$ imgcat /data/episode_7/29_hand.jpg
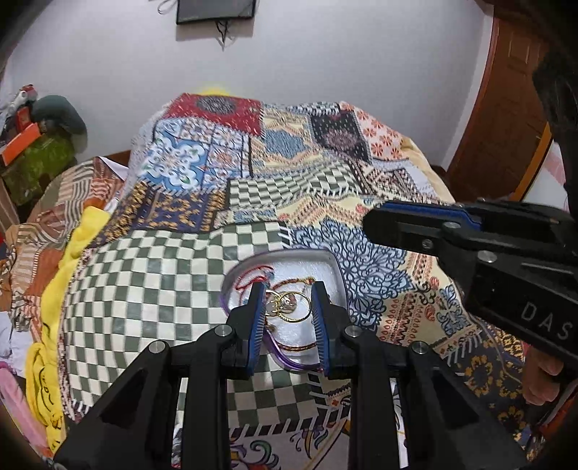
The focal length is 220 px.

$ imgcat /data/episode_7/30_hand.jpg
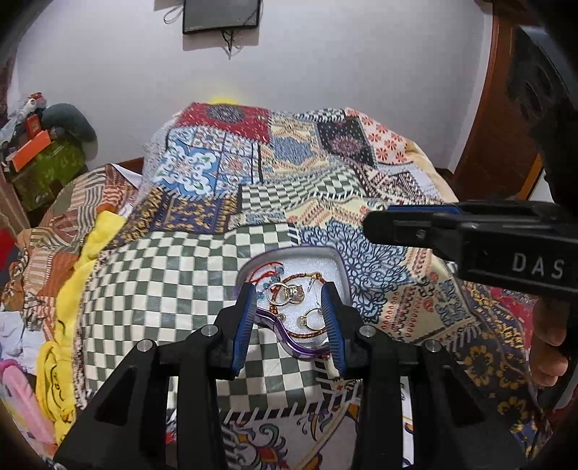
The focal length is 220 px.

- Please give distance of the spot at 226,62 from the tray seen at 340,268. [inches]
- I'd say 50.1 in.
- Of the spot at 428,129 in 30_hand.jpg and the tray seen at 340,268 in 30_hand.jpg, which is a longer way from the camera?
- Probably the spot at 428,129 in 30_hand.jpg.
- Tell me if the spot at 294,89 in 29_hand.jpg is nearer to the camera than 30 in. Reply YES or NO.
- NO
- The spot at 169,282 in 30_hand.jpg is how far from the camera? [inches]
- I'd estimate 7.3 in.
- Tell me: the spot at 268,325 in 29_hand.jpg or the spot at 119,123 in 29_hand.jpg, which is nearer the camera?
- The spot at 268,325 in 29_hand.jpg is closest.
